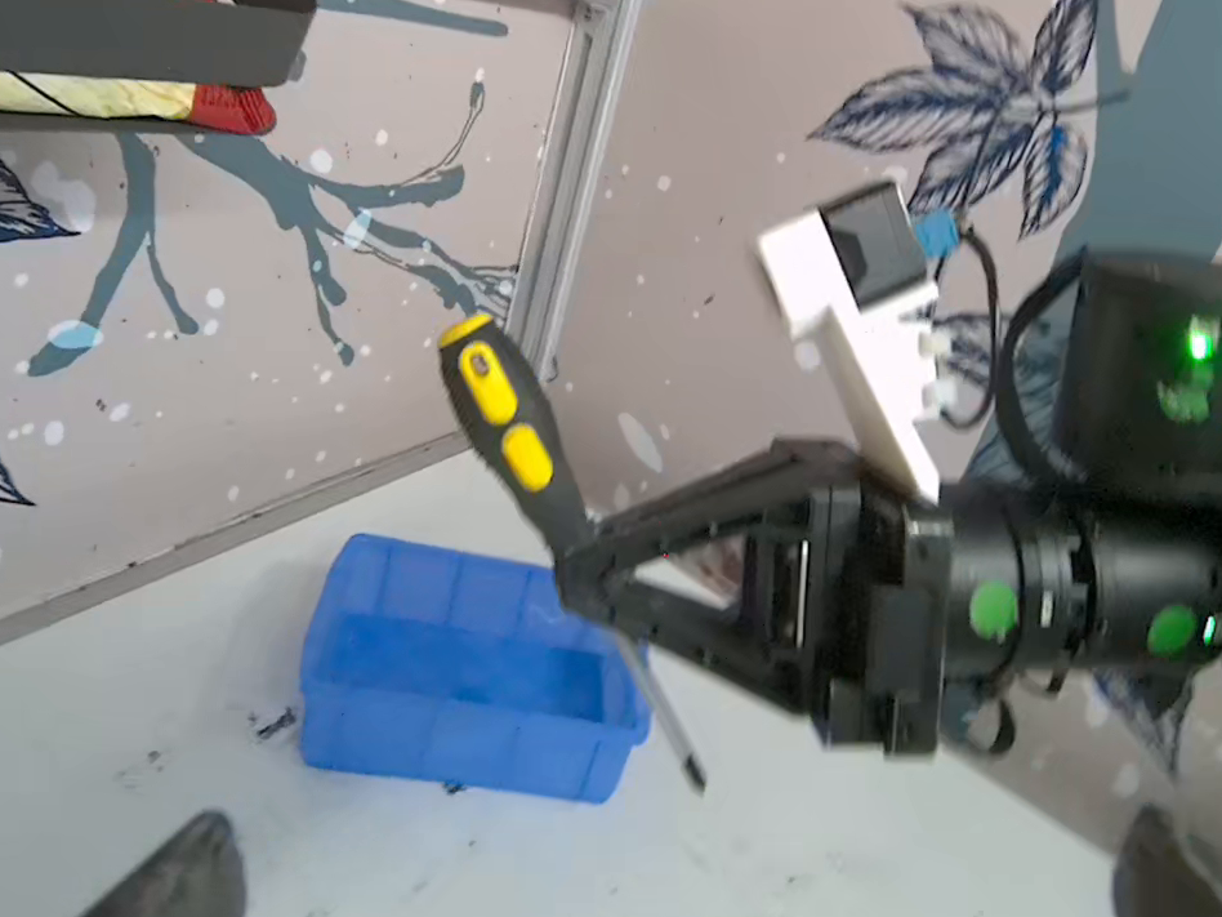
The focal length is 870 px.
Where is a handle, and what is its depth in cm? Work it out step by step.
Pixel: (494, 387)
Edges: (459, 323), (572, 549)
Size in pixels = √((572 - 459)² + (549 - 323)²) = 253 px
Real size ≈ 7.1 cm
Distance = focal length · real size / size in pixels = 870 · 7.1 / 253 = 24.4 cm
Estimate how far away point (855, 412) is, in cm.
26.1
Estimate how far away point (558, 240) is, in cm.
83.1
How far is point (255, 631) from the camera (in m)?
0.557
